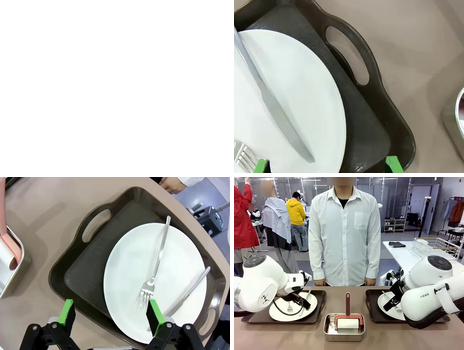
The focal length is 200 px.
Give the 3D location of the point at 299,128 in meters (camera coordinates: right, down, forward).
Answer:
(-0.056, 0.048, 0.224)

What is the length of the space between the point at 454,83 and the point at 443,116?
0.047 m

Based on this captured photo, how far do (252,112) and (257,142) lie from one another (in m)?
0.037

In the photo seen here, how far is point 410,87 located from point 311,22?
154 millimetres

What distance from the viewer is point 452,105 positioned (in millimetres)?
200

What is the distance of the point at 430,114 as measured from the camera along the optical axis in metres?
0.240

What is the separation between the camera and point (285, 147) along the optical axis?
0.730 feet

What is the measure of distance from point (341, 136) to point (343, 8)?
6.71 inches

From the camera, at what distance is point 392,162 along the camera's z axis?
0.412 feet

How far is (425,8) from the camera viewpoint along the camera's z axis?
10.63 inches

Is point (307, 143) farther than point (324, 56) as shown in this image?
No

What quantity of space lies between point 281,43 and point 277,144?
0.123m

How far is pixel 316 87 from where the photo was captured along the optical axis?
227 millimetres

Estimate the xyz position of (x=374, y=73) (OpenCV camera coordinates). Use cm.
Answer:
(2.9, -1.4, 22.3)

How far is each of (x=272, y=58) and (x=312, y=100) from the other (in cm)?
7.3

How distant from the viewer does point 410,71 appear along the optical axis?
0.251 meters

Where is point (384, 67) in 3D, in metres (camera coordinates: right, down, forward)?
(0.045, -0.024, 0.252)

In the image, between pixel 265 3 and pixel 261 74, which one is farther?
pixel 265 3

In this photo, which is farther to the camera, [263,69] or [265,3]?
[265,3]

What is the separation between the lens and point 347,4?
0.885ft

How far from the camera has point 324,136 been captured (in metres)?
0.219
